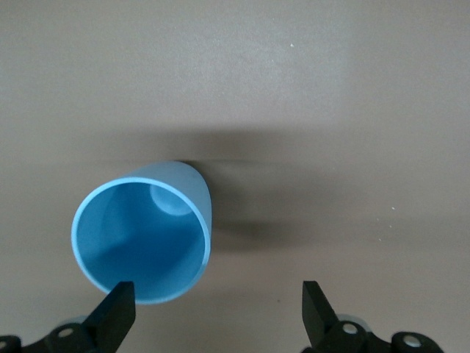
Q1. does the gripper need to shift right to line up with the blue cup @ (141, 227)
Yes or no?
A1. No.

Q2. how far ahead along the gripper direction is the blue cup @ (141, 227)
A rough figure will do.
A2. 0.08 m.

